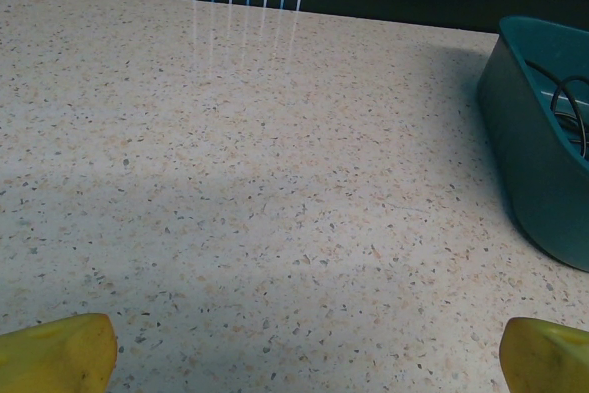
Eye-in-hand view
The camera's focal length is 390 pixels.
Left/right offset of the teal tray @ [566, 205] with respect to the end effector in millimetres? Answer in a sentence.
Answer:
The left/right gap between the gripper fingers and the teal tray @ [566, 205] measures 141 millimetres right.
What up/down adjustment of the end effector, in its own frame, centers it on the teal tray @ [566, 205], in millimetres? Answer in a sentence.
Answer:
The up/down offset of the teal tray @ [566, 205] from the tool axis, in the tool frame, is 27 millimetres down.
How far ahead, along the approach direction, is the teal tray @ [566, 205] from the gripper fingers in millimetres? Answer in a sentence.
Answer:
The forward offset of the teal tray @ [566, 205] from the gripper's fingertips along the gripper's axis is 119 millimetres.
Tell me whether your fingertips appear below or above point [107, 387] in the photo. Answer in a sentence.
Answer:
In the photo, the fingertips are above point [107, 387].
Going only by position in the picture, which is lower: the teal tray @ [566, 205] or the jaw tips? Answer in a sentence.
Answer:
In the picture, the jaw tips appear lower than the teal tray @ [566, 205].
